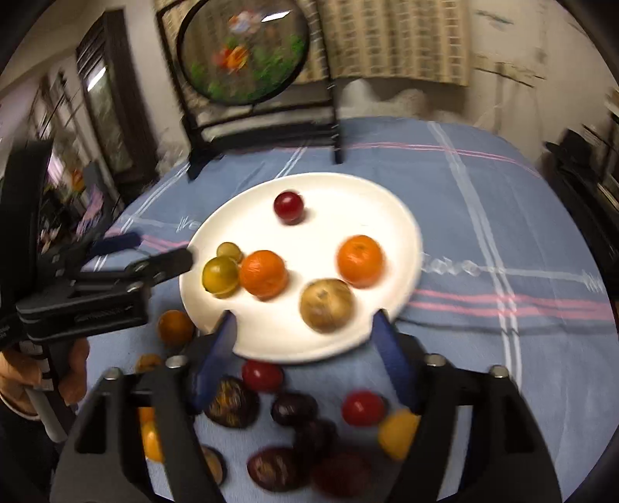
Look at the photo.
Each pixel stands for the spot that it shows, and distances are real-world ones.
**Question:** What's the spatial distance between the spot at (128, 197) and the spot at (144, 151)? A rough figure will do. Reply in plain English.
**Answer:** The spot at (144, 151) lies at a distance from the spot at (128, 197) of about 20 inches.

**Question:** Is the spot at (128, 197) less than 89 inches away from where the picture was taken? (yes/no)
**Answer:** yes

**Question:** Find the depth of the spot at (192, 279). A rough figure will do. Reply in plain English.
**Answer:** Along the camera's viewing axis, the spot at (192, 279) is 9 inches out.

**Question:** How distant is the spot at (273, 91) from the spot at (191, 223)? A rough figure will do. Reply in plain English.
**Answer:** The estimated distance from the spot at (273, 91) to the spot at (191, 223) is 12 inches.

